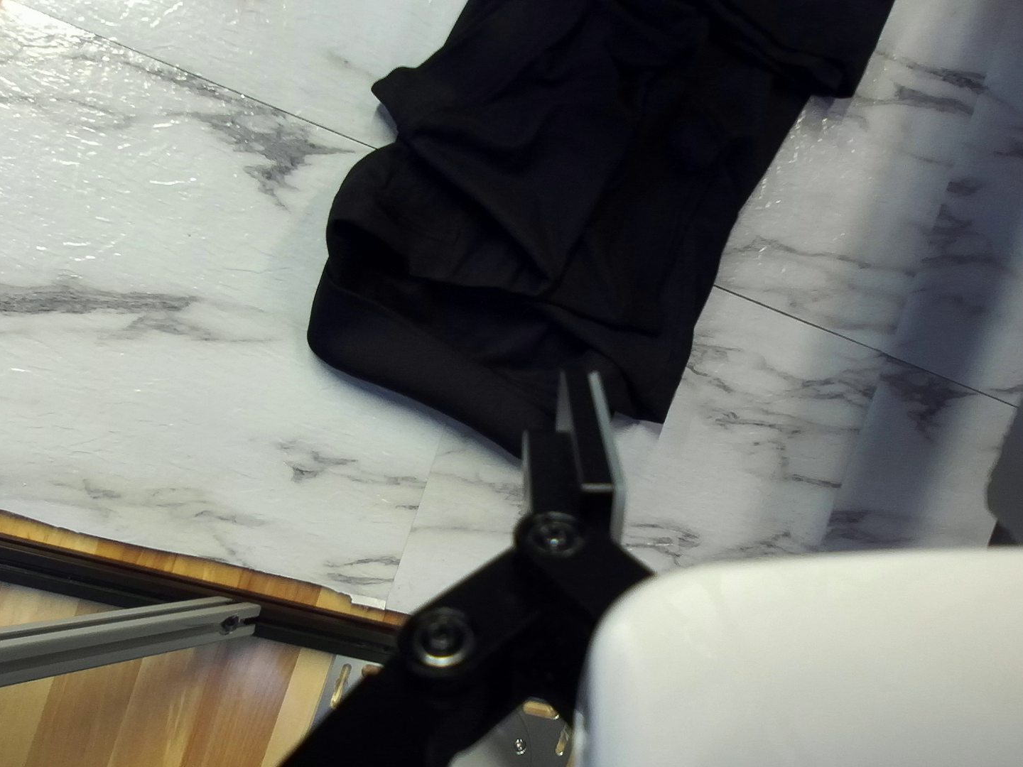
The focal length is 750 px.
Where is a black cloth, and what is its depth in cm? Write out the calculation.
Location: (592, 116)
Edges: (388, 75), (726, 238)
Size in the image = sqrt((726 - 388)^2 + (238 - 75)^2) = 375 px
Actual size: about 24.1 cm
Depth = focal length * actual size / size in the image = 750 * 24.1 / 375 = 48.2 cm
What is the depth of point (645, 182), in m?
0.49
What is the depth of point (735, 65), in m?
0.50
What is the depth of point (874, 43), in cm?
51.0
